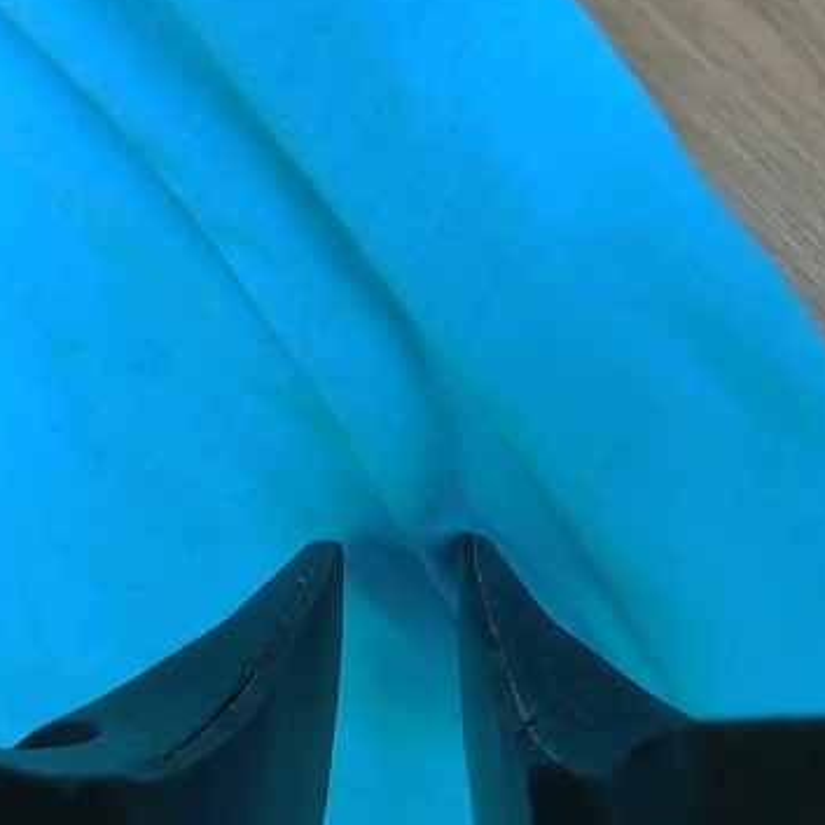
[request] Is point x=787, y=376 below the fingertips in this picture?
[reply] no
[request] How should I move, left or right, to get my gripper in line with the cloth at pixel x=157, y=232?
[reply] left
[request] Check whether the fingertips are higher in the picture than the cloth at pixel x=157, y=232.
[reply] no
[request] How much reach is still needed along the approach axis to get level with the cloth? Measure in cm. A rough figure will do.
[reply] around 3 cm
